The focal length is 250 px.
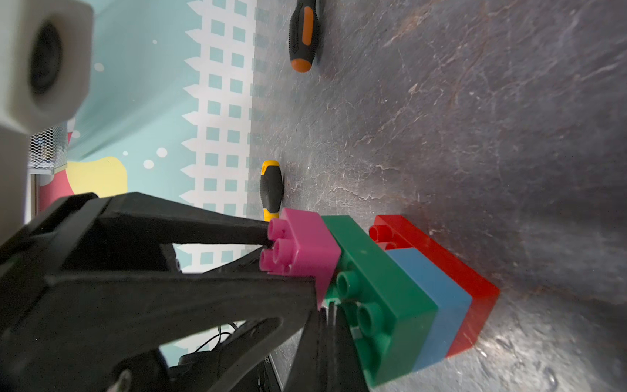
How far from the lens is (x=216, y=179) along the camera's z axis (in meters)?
0.652

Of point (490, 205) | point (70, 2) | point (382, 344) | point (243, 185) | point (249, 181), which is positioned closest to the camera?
point (70, 2)

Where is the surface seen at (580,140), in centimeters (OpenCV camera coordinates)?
(9.0, -1.7, 7.9)

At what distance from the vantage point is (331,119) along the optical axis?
237 millimetres

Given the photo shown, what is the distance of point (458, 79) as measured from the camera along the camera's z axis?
0.391ft

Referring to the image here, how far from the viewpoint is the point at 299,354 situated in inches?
2.85

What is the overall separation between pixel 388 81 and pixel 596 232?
127mm

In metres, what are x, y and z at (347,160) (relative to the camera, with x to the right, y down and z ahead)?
(0.029, -0.029, 0.210)

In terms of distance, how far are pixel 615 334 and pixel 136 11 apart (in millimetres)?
784

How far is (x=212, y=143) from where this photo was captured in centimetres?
63.9

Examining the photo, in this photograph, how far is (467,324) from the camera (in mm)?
99

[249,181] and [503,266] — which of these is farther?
[249,181]

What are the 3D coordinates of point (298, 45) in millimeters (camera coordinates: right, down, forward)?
(-15, -146, 256)

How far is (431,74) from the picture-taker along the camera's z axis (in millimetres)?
133

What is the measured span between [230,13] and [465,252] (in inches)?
28.67

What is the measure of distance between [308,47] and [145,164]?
0.509 m

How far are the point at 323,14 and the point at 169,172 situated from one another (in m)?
0.513

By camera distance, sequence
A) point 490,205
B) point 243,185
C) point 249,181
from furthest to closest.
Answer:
point 243,185
point 249,181
point 490,205

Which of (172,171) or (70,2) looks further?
(172,171)

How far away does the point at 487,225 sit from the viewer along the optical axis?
0.348 ft

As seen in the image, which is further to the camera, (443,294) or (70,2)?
(443,294)

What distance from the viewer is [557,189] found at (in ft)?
0.277

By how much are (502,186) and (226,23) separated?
71.3 centimetres
